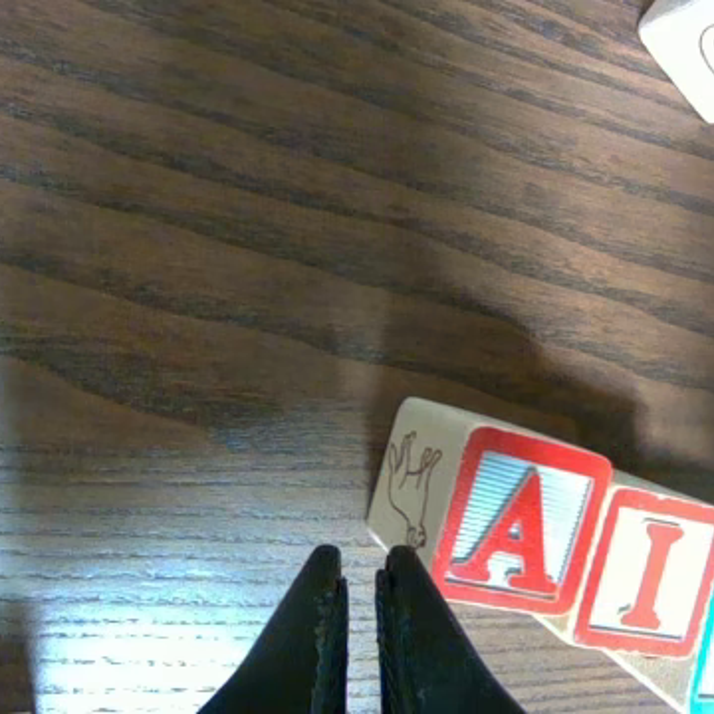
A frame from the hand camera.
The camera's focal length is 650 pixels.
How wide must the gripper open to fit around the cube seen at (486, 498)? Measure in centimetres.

Just about 4.0 cm.

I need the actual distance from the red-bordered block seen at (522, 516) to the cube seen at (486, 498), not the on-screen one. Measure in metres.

Estimated: 0.007 m.

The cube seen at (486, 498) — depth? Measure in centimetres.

10.4 cm or so.

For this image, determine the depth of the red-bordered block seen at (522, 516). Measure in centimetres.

10.6 cm, roughly.

